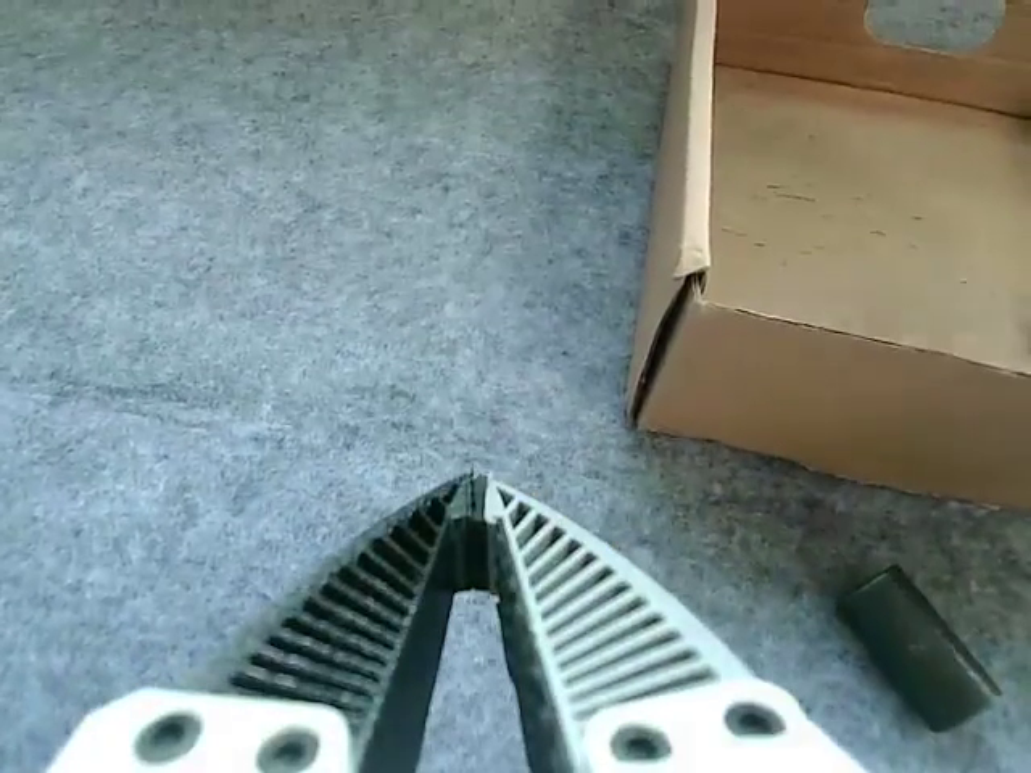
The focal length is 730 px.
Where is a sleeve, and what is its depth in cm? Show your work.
Location: (919, 649)
Edges: (884, 675), (947, 624)
Apparent size = sqrt((947 - 884)^2 + (675 - 624)^2) = 81 px
Real size: about 1.8 cm
Distance from the camera = focal length * real size / apparent size = 730 * 1.8 / 81 = 16.2 cm
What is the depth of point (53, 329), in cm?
20.0
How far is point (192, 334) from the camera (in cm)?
20.2
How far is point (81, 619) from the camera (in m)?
0.161
